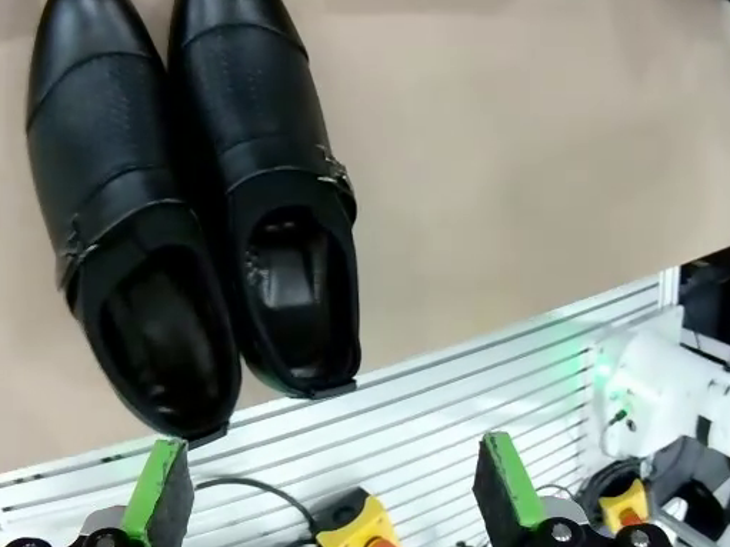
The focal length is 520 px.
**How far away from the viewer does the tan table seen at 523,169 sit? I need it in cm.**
40.9cm.

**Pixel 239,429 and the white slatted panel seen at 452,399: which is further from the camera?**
The white slatted panel seen at 452,399.

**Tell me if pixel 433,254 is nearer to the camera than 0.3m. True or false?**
False.

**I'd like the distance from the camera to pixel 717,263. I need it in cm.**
162.4cm.

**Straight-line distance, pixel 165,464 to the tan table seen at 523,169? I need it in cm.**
36.9cm.

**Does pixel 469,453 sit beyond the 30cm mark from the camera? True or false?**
True.

